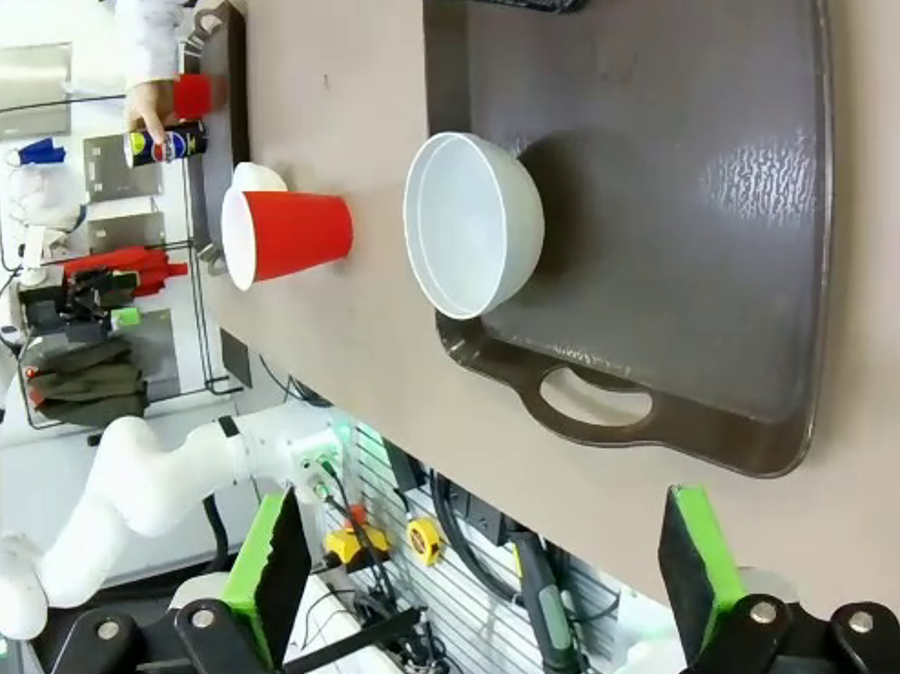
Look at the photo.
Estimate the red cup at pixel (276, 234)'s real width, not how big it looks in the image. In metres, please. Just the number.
0.077
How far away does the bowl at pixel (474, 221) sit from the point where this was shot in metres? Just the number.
0.440
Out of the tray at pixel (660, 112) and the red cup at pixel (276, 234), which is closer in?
tray
